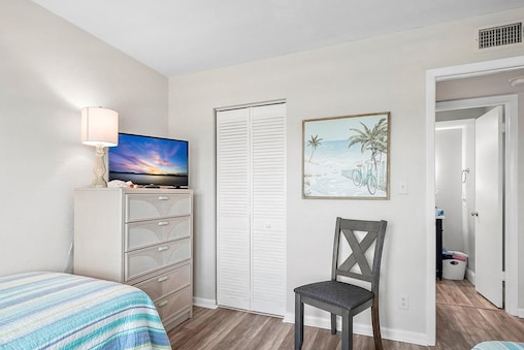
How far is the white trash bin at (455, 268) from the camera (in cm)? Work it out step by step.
Edges: (442, 269), (466, 269)
Physical size ≈ 32.7 cm
Size in pixels = 466 - 442 = 24 px
Focal length ≈ 290 px
Distance from the camera = focal length · physical size / size in pixels = 290 · 32.7 / 24 = 395.1 cm
